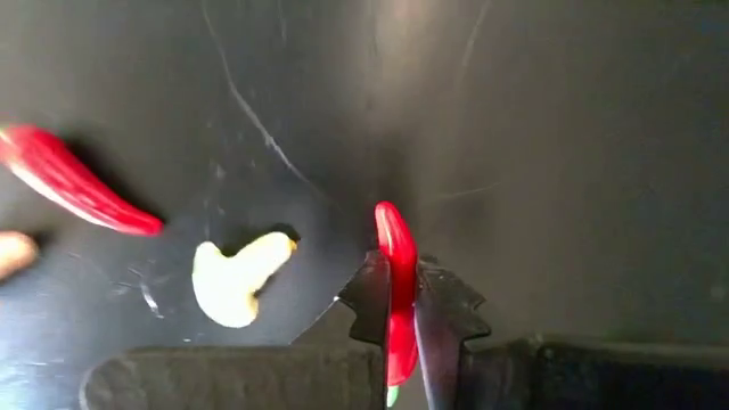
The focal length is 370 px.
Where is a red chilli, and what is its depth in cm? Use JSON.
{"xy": [37, 155], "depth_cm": 11.2}
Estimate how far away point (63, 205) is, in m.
0.118
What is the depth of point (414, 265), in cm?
9.6
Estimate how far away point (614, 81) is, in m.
0.131
